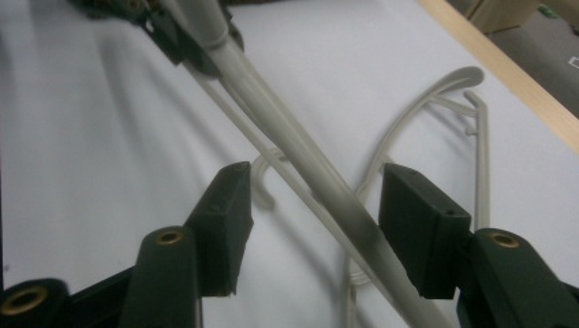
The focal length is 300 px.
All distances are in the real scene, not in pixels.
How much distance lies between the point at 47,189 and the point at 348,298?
22.6 cm

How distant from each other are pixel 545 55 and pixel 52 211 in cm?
228.0

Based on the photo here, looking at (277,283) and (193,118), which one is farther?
(193,118)

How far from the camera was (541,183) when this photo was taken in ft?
0.946

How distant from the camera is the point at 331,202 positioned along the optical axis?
11.2 cm

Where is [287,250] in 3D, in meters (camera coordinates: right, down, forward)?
(-0.001, 0.063, 0.216)

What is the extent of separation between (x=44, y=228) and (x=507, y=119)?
437 millimetres

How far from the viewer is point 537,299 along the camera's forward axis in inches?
1.99

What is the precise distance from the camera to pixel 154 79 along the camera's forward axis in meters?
0.276

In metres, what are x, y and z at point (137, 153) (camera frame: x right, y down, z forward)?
(-0.120, -0.008, 0.235)

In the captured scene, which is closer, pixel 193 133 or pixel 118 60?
pixel 193 133

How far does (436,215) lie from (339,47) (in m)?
0.312

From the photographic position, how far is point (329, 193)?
11.2 centimetres

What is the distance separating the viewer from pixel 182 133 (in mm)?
251

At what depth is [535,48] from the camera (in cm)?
169.2

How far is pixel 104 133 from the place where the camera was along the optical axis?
0.785 feet

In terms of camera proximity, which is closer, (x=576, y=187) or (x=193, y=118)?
(x=193, y=118)
